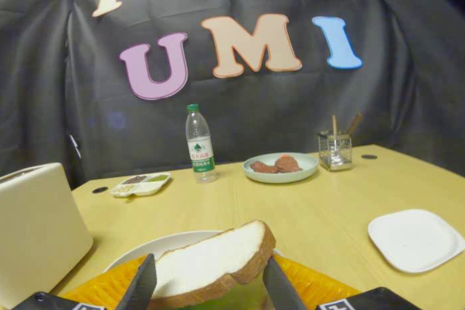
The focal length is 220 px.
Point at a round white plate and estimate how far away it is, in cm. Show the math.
Position in the image: (306, 160)
Opposite edges: (243, 170), (317, 165)
Size in the image = sqrt((317 - 243)^2 + (170 - 165)^2) = 74 px
Physical size: about 21.3 cm
Depth = focal length * physical size / size in the image = 220 * 21.3 / 74 = 63.3 cm
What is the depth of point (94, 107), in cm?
88.2
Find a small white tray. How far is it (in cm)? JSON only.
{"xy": [145, 187], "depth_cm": 58.8}
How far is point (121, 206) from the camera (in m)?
0.502
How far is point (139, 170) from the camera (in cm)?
97.1
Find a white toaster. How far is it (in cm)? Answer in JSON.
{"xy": [33, 240], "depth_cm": 18.7}
